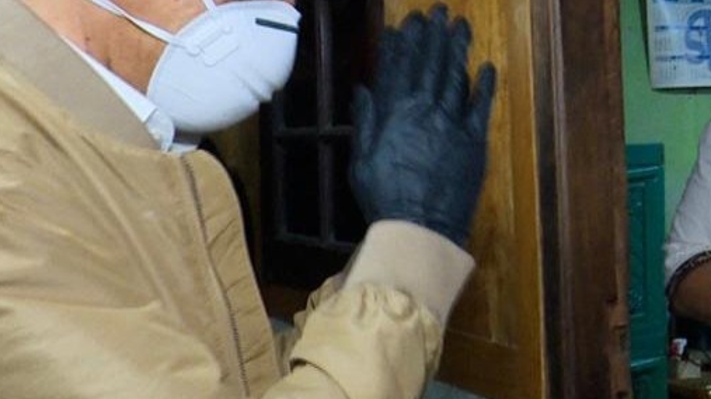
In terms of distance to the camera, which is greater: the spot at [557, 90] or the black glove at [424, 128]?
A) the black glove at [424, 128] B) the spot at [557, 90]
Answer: B
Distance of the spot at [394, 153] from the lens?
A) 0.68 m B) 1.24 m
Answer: B
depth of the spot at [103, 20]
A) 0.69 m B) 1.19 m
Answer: B
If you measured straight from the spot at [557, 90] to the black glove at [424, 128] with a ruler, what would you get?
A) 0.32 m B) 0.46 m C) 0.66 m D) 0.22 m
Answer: A
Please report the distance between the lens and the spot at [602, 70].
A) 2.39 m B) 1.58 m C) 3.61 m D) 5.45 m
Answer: B
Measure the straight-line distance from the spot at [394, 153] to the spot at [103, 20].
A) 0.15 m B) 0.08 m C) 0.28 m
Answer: C
